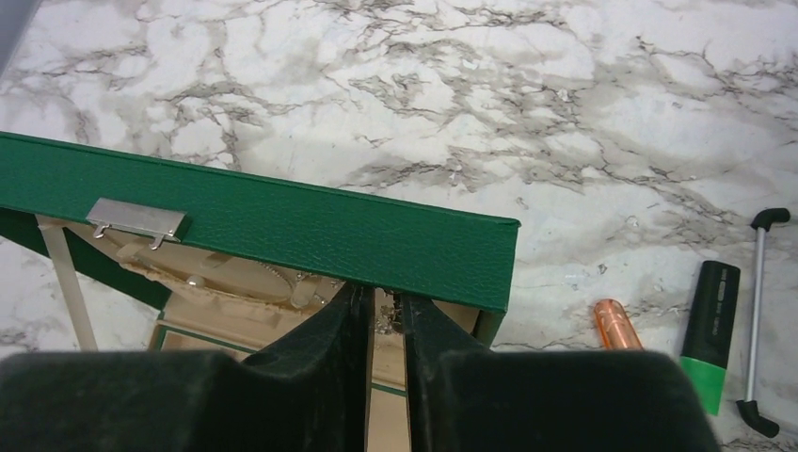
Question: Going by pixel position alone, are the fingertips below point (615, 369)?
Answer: no

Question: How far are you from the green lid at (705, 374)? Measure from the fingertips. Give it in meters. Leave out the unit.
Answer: 0.259

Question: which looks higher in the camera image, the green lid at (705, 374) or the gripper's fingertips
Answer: the gripper's fingertips

